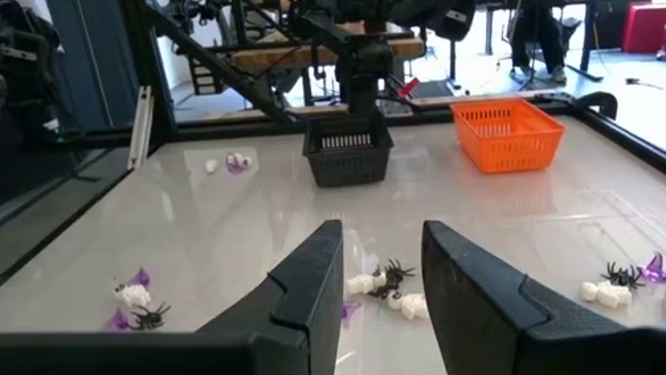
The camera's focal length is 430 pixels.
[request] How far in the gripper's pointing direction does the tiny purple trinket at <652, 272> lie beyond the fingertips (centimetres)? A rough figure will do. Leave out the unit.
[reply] 21
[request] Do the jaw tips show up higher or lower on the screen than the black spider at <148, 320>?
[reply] higher
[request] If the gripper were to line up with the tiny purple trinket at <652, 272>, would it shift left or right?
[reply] right
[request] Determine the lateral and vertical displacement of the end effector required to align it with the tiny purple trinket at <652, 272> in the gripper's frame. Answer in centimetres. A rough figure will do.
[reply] 24 to the right; 15 down
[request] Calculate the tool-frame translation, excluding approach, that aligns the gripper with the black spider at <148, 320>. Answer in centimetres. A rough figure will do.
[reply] 18 to the left; 18 down
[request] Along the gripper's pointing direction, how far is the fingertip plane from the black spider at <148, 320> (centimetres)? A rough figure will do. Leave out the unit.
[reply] 19
